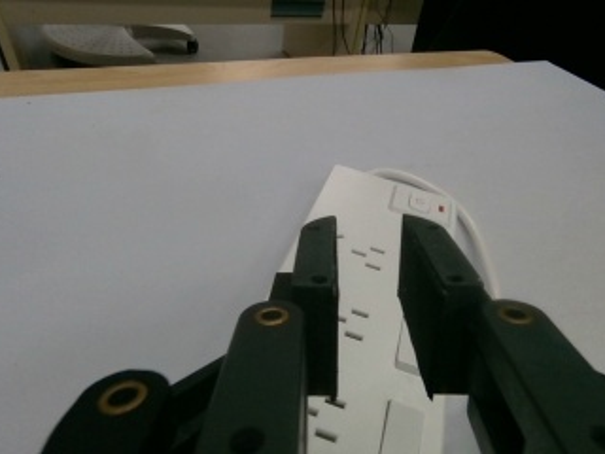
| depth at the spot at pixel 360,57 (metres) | 0.549 |
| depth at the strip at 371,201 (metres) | 0.249 |
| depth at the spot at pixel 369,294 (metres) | 0.194 |
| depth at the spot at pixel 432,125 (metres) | 0.392 |
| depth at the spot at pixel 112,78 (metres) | 0.409 |
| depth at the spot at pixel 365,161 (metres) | 0.328 |
